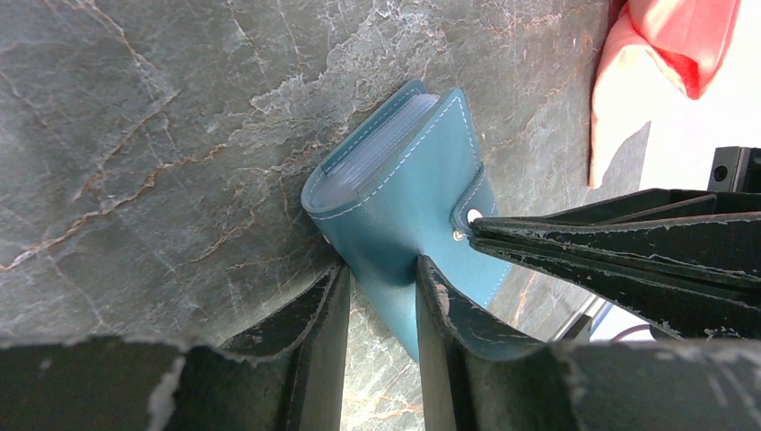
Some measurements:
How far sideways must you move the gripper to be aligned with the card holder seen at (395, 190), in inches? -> 0.2 right
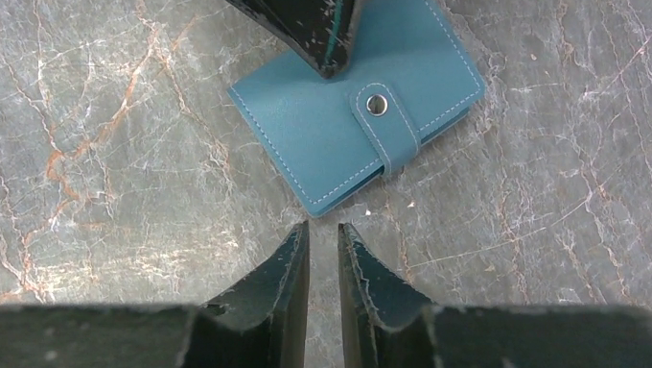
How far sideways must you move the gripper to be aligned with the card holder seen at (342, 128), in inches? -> 0.3 right
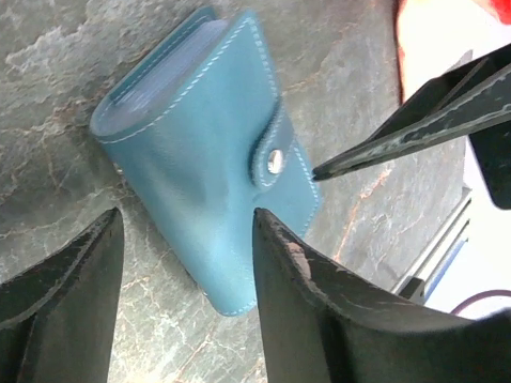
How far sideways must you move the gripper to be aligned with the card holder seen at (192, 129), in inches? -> 0.1 right
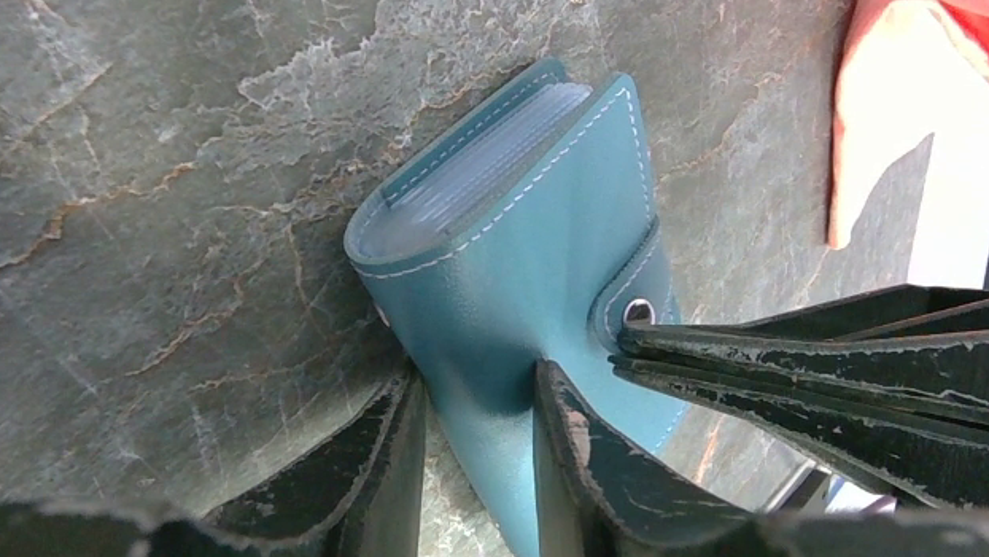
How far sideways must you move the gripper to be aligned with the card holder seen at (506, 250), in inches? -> 0.2 right
